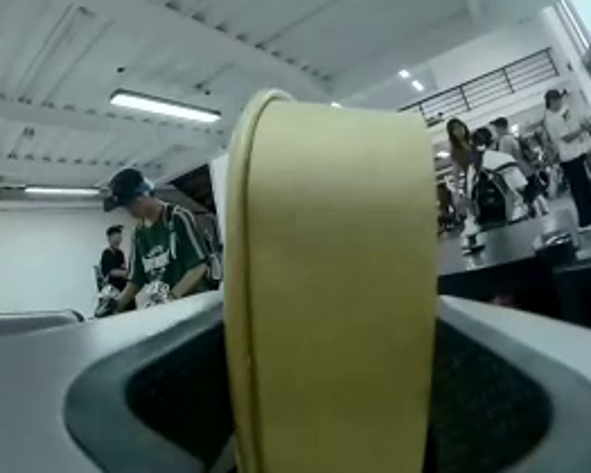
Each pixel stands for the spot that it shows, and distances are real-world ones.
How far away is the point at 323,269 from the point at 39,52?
3222 mm

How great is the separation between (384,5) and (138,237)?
263.2 cm

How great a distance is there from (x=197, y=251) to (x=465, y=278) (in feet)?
5.029

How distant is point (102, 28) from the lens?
2060 mm

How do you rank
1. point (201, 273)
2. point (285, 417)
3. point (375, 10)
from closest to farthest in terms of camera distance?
1. point (285, 417)
2. point (201, 273)
3. point (375, 10)

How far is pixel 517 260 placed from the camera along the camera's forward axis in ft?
1.071

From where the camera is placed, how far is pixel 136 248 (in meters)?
1.884

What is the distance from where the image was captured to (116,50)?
2373 millimetres

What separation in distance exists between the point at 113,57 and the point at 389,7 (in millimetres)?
2469

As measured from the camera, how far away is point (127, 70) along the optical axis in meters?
2.722

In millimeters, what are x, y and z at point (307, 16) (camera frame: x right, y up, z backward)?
(71, 1803, -2424)

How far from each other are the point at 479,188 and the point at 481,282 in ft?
7.767

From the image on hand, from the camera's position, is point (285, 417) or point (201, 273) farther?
point (201, 273)

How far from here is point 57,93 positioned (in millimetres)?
2806

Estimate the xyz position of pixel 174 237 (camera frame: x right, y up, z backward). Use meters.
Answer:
(-0.614, -0.022, -1.751)

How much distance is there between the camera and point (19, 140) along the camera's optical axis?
3.543m

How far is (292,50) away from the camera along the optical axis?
9.566 feet

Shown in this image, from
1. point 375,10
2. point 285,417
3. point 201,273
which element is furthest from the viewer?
point 375,10

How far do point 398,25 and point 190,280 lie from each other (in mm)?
2904

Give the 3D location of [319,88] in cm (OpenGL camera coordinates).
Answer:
(25.5, 168.1, -364.6)

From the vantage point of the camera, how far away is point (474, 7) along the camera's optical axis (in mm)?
2326
